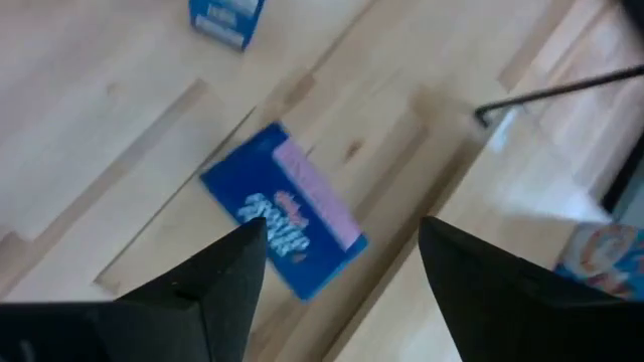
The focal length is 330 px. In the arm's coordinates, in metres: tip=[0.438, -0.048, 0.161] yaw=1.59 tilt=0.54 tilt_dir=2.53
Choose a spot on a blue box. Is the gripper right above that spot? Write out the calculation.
Blue box: at (284, 210)
Going straight down, the gripper lands at: (318, 227)
Offset right in the image: about -0.015 m
Offset up in the image: about 0.007 m
Image right, in the arm's axes = (cos(yaw), sin(yaw)) = (cos(1.59), sin(1.59)) = (-0.019, 1.000)
Image up, in the arm's axes = (-sin(yaw), cos(yaw)) = (-1.000, -0.019)
Move = offset right * image right + offset up * image up = -0.015 * (-0.019, 1.000) + 0.007 * (-1.000, -0.019) = (-0.007, -0.015) m
Target = tip + move = (0.438, -0.048) + (-0.007, -0.015) = (0.431, -0.063) m
Length of the move = sqrt((-0.007)^2 + (-0.015)^2) = 0.017 m
Lined up (within 0.02 m)? 0.017 < 0.02, so yes
